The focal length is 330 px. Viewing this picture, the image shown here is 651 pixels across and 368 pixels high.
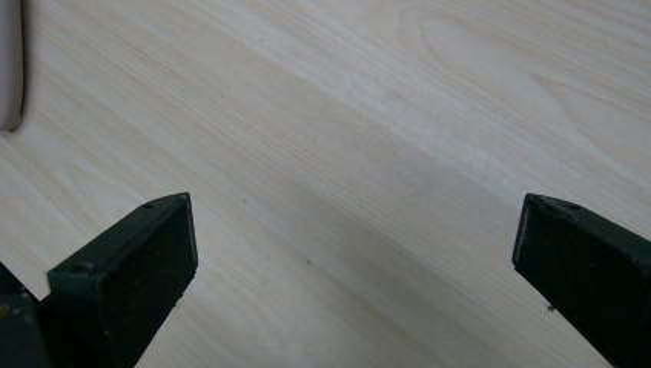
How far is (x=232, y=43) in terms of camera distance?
0.689 feet

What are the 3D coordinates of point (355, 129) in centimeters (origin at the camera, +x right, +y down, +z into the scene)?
(1.7, -3.0, 18.7)

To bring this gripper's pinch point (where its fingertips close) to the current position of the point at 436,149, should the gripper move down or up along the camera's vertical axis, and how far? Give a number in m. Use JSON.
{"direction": "up", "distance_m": 0.025}

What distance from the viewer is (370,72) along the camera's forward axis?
7.61 inches

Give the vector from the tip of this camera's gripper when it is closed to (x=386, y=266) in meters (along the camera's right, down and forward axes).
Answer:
(0.022, 0.035, 0.056)

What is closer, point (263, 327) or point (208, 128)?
point (263, 327)

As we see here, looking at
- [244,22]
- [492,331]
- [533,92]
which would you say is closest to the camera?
[492,331]

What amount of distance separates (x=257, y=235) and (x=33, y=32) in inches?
8.86

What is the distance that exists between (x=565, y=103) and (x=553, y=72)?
0.019 metres

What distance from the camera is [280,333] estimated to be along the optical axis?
167 millimetres

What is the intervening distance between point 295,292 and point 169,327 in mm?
69

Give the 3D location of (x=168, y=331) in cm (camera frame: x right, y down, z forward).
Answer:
(-8.2, 7.8, 17.3)

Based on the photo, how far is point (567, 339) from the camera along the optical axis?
5.98 inches

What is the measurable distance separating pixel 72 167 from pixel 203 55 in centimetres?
10.6

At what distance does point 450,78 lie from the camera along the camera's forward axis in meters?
0.187

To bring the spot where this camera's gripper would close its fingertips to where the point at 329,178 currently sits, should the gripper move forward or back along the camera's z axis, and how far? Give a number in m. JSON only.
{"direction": "forward", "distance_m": 0.070}

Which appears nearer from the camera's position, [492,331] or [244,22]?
[492,331]

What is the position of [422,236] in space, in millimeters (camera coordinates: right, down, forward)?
(50, 27, 170)

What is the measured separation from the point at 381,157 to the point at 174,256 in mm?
124

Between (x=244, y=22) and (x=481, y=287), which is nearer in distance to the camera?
(x=481, y=287)

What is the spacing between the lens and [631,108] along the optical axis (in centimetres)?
17.0

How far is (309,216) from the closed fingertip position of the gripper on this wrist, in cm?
6.9

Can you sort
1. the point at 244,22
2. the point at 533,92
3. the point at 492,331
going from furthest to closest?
the point at 244,22 > the point at 533,92 > the point at 492,331

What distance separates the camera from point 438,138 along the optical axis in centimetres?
18.0

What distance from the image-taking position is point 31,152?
0.694ft

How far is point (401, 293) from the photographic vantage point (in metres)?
0.165
